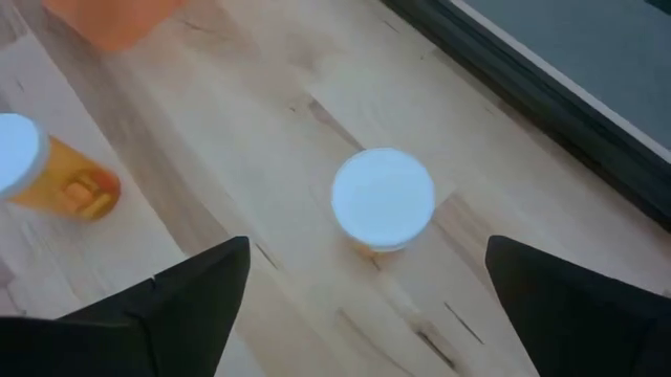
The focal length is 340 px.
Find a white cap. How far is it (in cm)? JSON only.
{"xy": [383, 197], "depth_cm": 14.7}
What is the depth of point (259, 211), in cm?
21.9
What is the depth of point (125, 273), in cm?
21.1
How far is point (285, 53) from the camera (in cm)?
25.8
